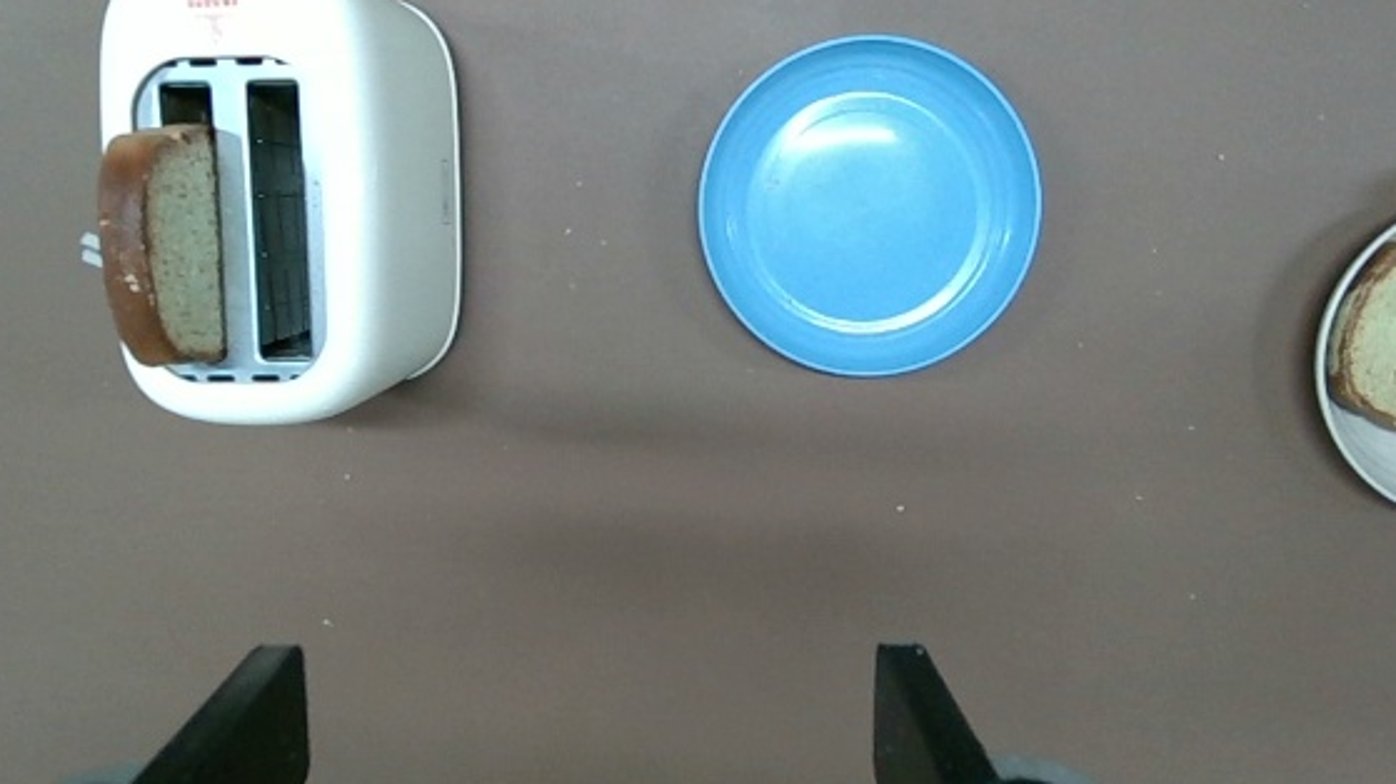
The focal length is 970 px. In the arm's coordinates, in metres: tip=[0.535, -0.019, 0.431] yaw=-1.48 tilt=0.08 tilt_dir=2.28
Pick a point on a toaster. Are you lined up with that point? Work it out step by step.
Toaster: at (323, 83)
Where the gripper would land: (687, 305)
Offset right in the image ≈ -0.157 m
Offset up in the image ≈ 0.124 m
Image right, in the arm's axes = (cos(yaw), sin(yaw)) = (cos(-1.48), sin(-1.48)) = (0.091, -0.996)
Image up, in the arm's axes = (-sin(yaw), cos(yaw)) = (0.996, 0.091)
Move = offset right * image right + offset up * image up = -0.157 * (0.091, -0.996) + 0.124 * (0.996, 0.091) = (0.109, 0.168) m
New position = tip + move = (0.535, -0.019) + (0.109, 0.168) = (0.644, 0.149) m
Length of the move = sqrt(0.109^2 + 0.168^2) = 0.200 m
Lined up (within 0.02 m)? 0.200 >= 0.02, so no
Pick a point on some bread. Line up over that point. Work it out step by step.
Bread: at (156, 178)
Where the gripper would land: (687, 305)
Offset right in the image ≈ -0.210 m
Offset up in the image ≈ 0.083 m
Image right, in the arm's axes = (cos(yaw), sin(yaw)) = (cos(-1.48), sin(-1.48)) = (0.091, -0.996)
Image up, in the arm's axes = (-sin(yaw), cos(yaw)) = (0.996, 0.091)
Move = offset right * image right + offset up * image up = -0.210 * (0.091, -0.996) + 0.083 * (0.996, 0.091) = (0.064, 0.217) m
New position = tip + move = (0.535, -0.019) + (0.064, 0.217) = (0.599, 0.198) m
Length of the move = sqrt(0.064^2 + 0.217^2) = 0.226 m
Lined up to begin with (within 0.02 m)? 0.226 >= 0.02, so no
